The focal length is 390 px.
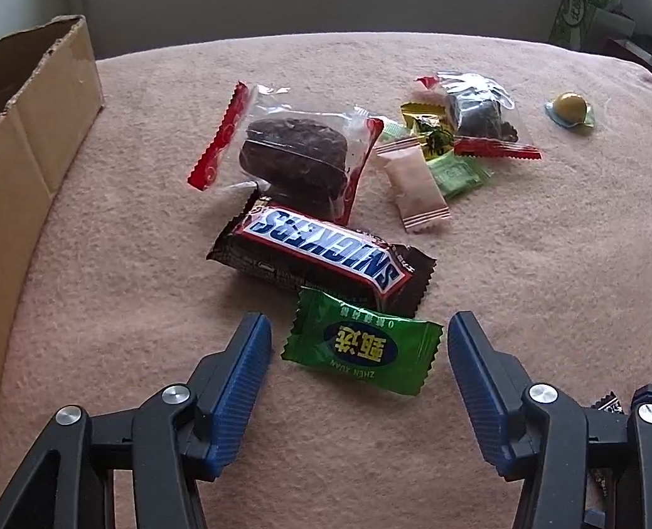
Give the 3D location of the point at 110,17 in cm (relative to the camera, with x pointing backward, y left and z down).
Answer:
(-52.8, 41.9, -43.8)

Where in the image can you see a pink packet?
(417, 195)

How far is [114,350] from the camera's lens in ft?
0.399

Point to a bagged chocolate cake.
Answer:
[295, 155]

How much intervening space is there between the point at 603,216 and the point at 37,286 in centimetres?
28.4

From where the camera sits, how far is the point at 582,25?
63.1 cm

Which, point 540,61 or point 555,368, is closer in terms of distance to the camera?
point 555,368

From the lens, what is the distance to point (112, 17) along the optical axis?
1.738ft

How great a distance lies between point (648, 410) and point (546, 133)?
0.210 m

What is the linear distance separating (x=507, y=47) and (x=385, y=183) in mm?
248

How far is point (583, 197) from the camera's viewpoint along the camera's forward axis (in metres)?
0.181

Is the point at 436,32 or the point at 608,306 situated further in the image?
the point at 436,32

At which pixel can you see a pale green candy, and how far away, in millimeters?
(461, 173), 178 millimeters

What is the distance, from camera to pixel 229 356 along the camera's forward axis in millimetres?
97

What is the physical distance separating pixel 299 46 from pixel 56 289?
0.765 ft

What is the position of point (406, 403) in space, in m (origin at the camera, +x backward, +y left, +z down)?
(-0.117, -0.025, 0.045)

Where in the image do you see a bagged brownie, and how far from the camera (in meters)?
[477, 111], 0.182 meters

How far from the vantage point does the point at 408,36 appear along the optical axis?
0.282 metres

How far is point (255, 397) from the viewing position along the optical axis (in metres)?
0.105

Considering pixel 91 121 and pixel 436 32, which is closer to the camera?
pixel 91 121

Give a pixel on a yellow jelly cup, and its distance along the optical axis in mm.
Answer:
(569,109), 218 mm

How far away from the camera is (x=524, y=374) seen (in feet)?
0.275
